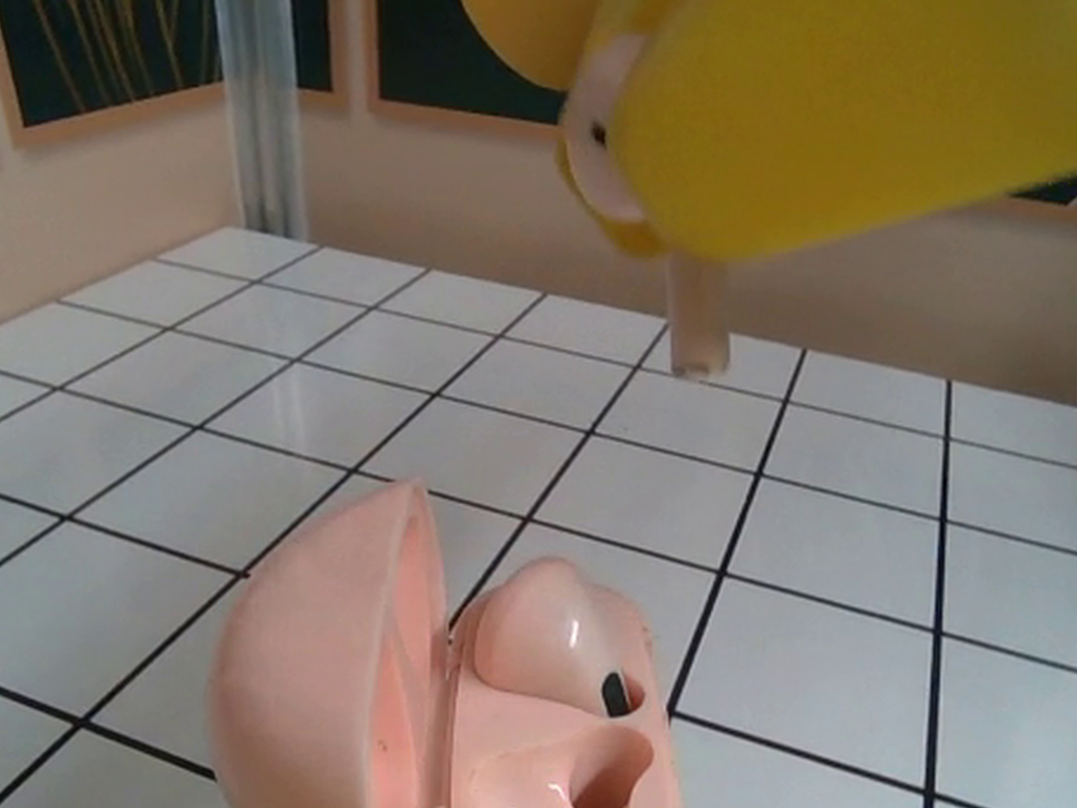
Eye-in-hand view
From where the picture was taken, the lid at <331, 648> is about 7.0 cm away.
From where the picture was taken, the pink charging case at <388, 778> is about 6.9 cm away.
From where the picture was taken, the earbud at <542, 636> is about 8.5 cm away.
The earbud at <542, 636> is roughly 1.2 cm across.
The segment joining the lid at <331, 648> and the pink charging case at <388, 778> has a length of 1.0 cm.
